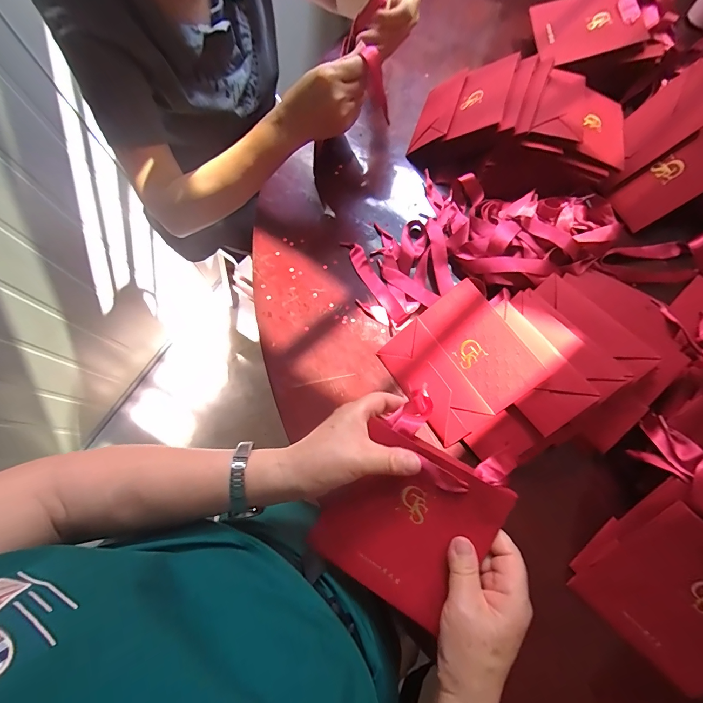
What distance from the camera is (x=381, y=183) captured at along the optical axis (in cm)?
67.1

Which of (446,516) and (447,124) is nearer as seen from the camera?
(446,516)

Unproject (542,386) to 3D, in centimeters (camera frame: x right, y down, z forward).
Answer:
(20.3, 3.7, 38.4)

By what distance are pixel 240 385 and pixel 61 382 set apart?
526 mm

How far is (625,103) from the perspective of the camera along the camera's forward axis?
1.936ft

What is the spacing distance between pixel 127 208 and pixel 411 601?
3.488ft

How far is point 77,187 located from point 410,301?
0.867 meters

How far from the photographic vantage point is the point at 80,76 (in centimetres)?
46.9

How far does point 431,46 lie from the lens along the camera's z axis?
66.7 cm

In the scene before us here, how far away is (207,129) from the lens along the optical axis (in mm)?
603

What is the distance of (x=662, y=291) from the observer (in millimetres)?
490

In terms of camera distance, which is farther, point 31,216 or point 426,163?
point 31,216

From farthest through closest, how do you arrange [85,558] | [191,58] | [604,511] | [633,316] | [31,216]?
[31,216], [191,58], [633,316], [604,511], [85,558]

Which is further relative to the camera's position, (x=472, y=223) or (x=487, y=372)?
(x=472, y=223)

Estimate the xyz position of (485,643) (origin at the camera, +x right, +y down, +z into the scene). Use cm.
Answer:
(9.6, 20.9, 25.8)

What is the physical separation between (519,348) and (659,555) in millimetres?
231

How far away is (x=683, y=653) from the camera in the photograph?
345mm

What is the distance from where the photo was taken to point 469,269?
46.7 cm

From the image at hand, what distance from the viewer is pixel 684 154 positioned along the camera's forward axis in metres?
0.478

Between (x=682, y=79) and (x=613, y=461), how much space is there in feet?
1.715

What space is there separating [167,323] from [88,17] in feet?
3.335

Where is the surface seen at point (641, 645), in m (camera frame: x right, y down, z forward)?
(0.289, 0.293, 0.359)

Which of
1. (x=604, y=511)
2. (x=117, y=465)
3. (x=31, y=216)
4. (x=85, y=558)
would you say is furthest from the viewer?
(x=31, y=216)
